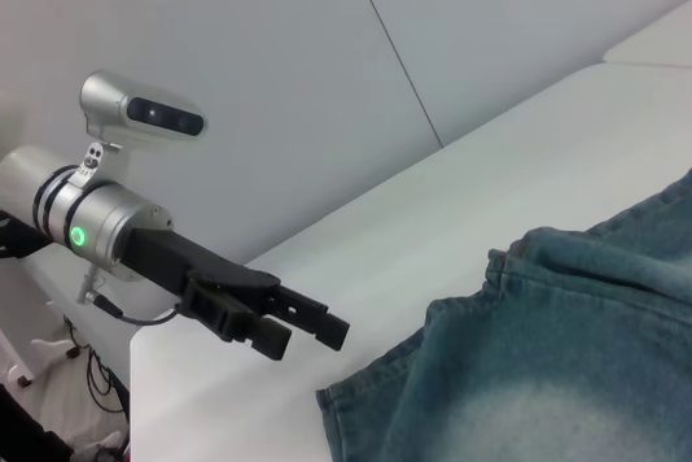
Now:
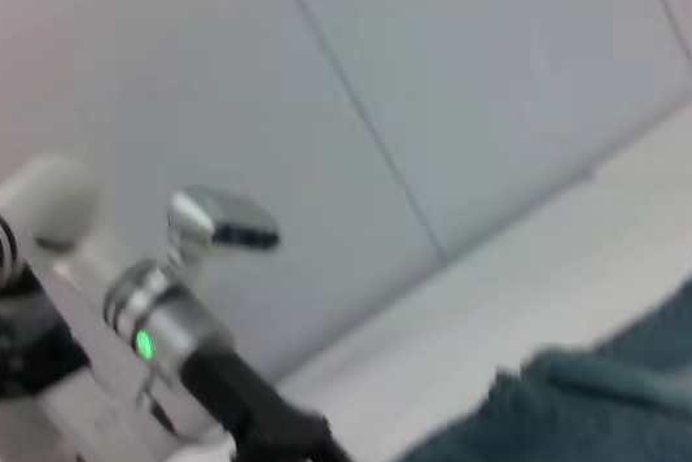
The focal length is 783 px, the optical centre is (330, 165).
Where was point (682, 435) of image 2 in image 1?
[682, 320]
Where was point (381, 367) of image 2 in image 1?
[369, 248]
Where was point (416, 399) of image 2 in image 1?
[403, 278]
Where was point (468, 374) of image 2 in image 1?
[458, 256]
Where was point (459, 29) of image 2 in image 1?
out of view
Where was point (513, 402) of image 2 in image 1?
[507, 284]
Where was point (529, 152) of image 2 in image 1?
[536, 34]
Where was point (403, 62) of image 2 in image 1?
out of view
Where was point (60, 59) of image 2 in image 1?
out of view
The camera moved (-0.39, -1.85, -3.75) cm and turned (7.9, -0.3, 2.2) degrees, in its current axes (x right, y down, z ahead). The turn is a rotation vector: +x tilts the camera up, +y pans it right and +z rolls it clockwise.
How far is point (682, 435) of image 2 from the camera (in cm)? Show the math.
In image 1: (682, 320)
Lens distortion: small
With the camera's turn undone = (682, 320) rotated by (-7.9, 0.3, -2.2) degrees = (708, 422)
Shift in x = 708 − 682 = 26 px
Pixels from centre = 708 − 330 = 378 px
Depth = (focal length × move right − pixels from centre × move ahead) / shift = (783 × (-0.39) − 378 × (-3.75)) / 26 = (-305.37 − (-1417.5)) / 26 = 1112.13 / 26 = 42.8 cm
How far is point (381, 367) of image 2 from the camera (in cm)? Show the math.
In image 1: (369, 248)
Lens distortion: small
With the camera's turn undone = (369, 248) rotated by (-7.9, 0.3, -2.2) degrees = (379, 358)
Shift in y = 358 − 367 = -9 px, too small to triangulate
Depth by eye ≈ 75.7 cm
